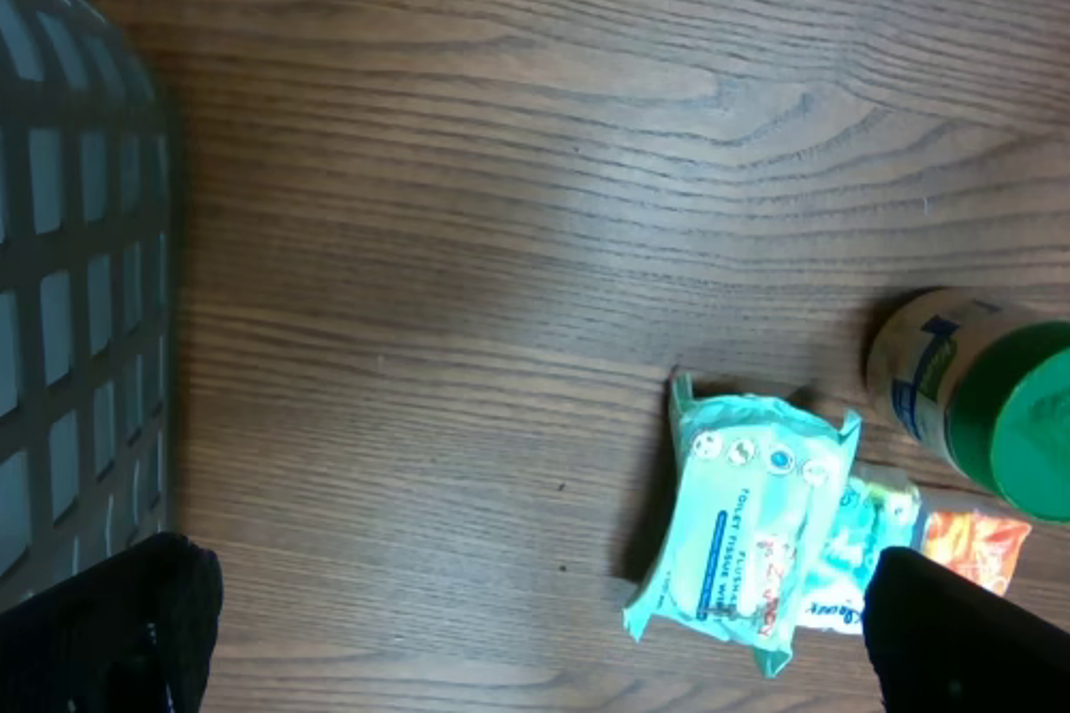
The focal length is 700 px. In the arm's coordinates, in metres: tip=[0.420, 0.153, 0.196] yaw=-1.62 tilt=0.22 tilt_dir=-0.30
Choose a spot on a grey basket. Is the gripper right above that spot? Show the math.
Grey basket: at (11, 127)
Where the gripper would land: (504, 297)
Gap right in the image ≈ -0.105 m
Gap up in the image ≈ 0.062 m
Image right, in the arm's axes = (cos(yaw), sin(yaw)) = (cos(-1.62), sin(-1.62)) = (-0.049, -0.999)
Image up, in the arm's axes = (-sin(yaw), cos(yaw)) = (0.999, -0.049)
Move = gap right × image right + gap up × image up = -0.105 × (-0.049, -0.999) + 0.062 × (0.999, -0.049) = (0.067, 0.102) m
Goal = tip + move = (0.420, 0.153) + (0.067, 0.102) = (0.487, 0.255) m
Length of the move = √(0.067² + 0.102²) = 0.122 m
Lined up (within 0.02 m)? 0.122 ≥ 0.02, so no
